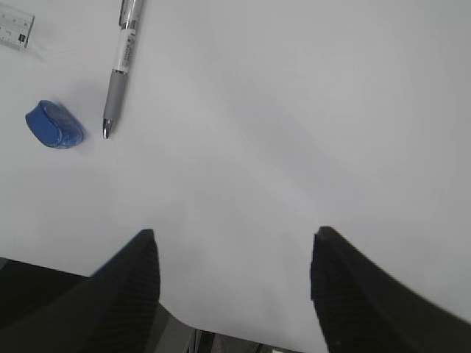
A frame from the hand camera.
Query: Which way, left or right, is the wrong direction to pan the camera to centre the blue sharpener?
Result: right
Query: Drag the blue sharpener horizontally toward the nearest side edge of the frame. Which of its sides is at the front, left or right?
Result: left
